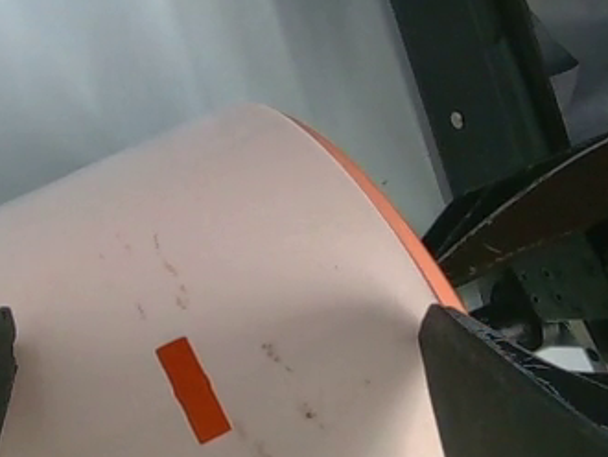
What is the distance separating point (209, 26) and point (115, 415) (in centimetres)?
29.1

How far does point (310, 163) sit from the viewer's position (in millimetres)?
177

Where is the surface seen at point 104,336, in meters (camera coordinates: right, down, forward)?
(-0.042, 0.022, 0.146)

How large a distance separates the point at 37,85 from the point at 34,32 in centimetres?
2.8

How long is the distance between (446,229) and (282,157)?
109mm

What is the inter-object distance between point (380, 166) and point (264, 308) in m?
0.28

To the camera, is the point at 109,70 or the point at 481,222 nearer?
the point at 481,222

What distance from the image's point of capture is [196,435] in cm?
14.0

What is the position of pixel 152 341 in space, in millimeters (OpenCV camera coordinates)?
(-31, 23, 146)

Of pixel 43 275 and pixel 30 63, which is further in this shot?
pixel 30 63

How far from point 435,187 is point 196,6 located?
0.562 feet

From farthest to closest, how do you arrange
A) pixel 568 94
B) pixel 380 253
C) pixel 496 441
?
pixel 568 94 → pixel 380 253 → pixel 496 441

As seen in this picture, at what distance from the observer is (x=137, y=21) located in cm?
37.6

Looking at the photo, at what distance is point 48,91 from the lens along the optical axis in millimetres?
358

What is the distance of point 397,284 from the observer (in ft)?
0.52

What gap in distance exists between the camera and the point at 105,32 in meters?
0.37

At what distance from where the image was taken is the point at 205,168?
17.8cm

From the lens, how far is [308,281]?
0.510 feet

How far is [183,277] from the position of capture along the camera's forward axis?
0.15m

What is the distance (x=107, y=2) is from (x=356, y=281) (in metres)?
0.28

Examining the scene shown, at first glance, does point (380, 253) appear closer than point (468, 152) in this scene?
Yes

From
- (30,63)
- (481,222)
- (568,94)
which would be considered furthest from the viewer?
(568,94)

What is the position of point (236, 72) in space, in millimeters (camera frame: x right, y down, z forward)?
(-38, -86, 394)
